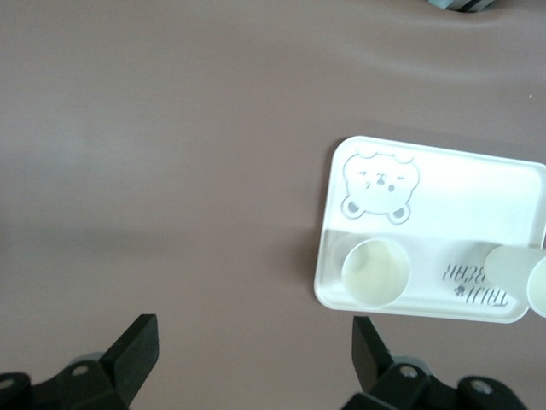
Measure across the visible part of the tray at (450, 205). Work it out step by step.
Physical span ≈ 22.1 cm
Opposite edges: (421, 315), (445, 149)
Span in the image = √((445 - 421)² + (315 - 149)²) = 168 px
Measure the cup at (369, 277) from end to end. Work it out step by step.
Physical span ≈ 8.0 cm
Opposite edges: (351, 296), (400, 247)
Span in the image = √((400 - 351)² + (296 - 247)²) = 69 px
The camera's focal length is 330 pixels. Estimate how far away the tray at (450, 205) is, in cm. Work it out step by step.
Distance from the camera = focal length × physical span / span in the image = 330 × 22.1 / 168 = 43.4 cm
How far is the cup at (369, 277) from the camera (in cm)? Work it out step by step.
Distance from the camera = focal length × physical span / span in the image = 330 × 8.0 / 69 = 38.3 cm
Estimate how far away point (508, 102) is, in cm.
43.0
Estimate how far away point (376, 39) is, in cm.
40.5
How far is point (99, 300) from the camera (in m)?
0.406
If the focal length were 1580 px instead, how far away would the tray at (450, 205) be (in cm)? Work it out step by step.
Distance from the camera = focal length × physical span / span in the image = 1580 × 22.1 / 168 = 207.8 cm
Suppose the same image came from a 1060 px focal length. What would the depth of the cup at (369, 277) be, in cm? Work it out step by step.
Distance from the camera = focal length × physical span / span in the image = 1060 × 8.0 / 69 = 122.9 cm
